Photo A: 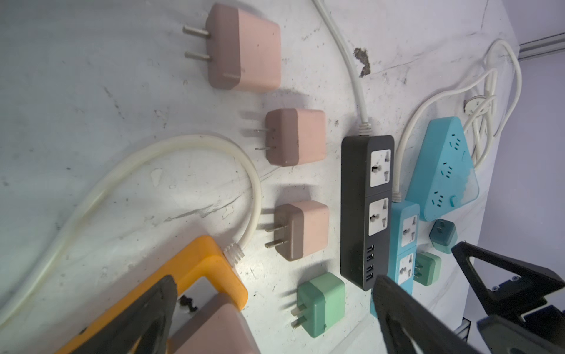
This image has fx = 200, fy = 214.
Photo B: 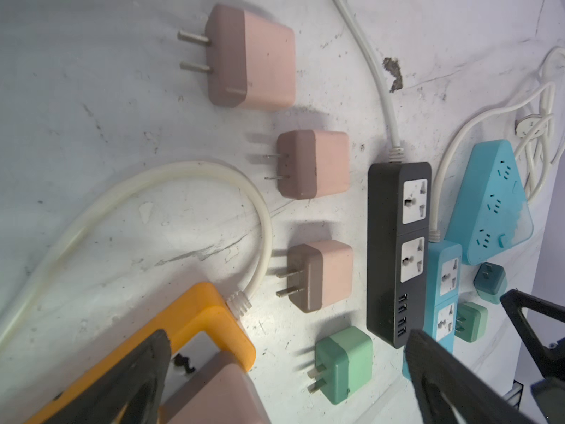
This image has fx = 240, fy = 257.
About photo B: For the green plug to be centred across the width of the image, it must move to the left.
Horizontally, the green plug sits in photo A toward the right.
